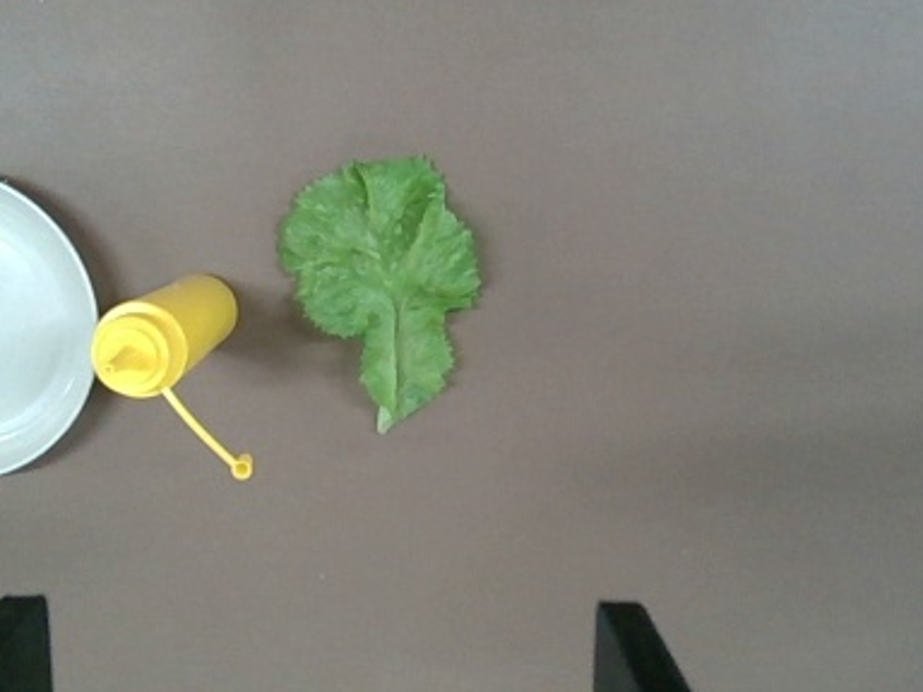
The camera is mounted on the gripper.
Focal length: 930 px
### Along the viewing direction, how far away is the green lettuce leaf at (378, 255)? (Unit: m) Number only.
0.566

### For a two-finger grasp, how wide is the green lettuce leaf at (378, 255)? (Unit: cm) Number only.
10.6

